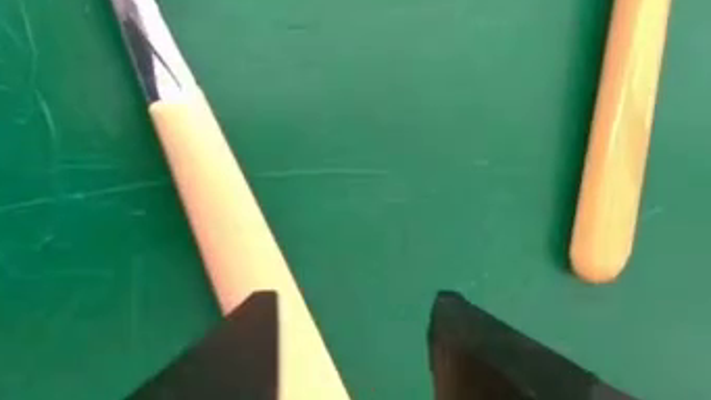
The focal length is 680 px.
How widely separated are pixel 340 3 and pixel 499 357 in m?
0.081

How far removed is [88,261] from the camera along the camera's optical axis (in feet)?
0.390

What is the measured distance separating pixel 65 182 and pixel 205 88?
1.21 inches

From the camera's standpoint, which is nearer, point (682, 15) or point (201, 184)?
point (201, 184)

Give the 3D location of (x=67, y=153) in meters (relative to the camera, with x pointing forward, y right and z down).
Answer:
(0.113, -0.050, -0.008)

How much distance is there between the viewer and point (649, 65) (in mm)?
164

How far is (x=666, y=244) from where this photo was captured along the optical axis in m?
0.198

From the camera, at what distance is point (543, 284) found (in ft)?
0.583

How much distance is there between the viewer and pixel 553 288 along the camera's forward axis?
0.590 feet

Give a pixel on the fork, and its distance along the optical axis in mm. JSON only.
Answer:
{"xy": [228, 240], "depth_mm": 114}

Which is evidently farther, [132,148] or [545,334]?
[545,334]

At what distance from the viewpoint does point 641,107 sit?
16.6 centimetres

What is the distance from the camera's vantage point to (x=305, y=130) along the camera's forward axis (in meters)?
0.136

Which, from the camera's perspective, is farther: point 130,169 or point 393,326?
point 393,326

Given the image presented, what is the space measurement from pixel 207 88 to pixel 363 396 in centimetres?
8.0

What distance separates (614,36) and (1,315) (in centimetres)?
14.5

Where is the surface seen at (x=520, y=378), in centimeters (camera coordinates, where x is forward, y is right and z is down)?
(7.6, 1.8, 2.0)

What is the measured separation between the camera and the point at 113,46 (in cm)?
11.4
